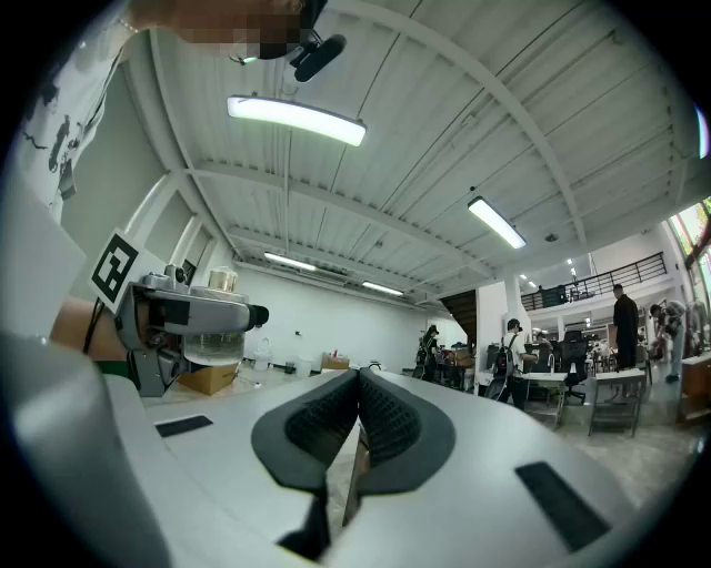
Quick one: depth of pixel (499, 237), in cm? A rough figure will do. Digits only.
234
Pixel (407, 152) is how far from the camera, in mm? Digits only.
1475
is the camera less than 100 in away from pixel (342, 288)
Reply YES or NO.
NO
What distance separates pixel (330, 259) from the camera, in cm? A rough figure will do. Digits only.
393
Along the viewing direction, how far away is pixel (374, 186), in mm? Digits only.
2009
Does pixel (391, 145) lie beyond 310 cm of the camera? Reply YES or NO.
NO
